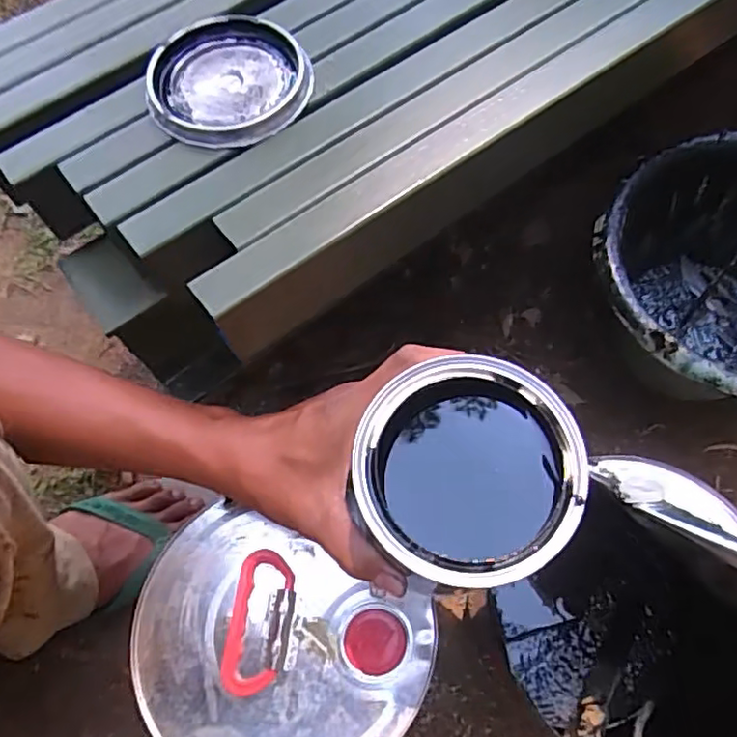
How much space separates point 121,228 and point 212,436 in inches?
5.07

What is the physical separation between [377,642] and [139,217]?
291 millimetres

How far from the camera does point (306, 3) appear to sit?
44.4 cm

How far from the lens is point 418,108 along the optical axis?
0.398 metres

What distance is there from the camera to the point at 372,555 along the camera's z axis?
12.94 inches

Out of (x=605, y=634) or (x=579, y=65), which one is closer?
(x=579, y=65)

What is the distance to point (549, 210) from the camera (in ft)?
2.370

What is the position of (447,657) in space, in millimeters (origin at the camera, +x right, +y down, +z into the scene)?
(72, 259, 547)

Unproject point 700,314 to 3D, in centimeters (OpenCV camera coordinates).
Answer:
(35.3, -5.7, 64.3)

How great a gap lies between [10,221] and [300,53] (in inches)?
20.62

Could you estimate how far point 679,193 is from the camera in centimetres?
58.7

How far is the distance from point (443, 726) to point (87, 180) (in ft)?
1.635

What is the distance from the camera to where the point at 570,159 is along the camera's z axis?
2.395 ft

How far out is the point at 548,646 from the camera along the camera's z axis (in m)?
0.533

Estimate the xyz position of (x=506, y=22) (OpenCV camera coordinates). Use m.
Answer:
(0.094, -0.232, 0.427)

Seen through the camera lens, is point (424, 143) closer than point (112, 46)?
Yes

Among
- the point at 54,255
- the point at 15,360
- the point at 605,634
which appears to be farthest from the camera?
the point at 54,255

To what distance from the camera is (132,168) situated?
0.395m

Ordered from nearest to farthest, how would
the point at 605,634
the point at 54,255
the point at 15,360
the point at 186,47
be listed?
1. the point at 15,360
2. the point at 186,47
3. the point at 605,634
4. the point at 54,255

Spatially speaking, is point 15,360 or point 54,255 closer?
point 15,360

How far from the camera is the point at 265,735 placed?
0.369 meters

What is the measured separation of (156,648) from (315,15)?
0.428 metres

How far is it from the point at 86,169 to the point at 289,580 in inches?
11.10
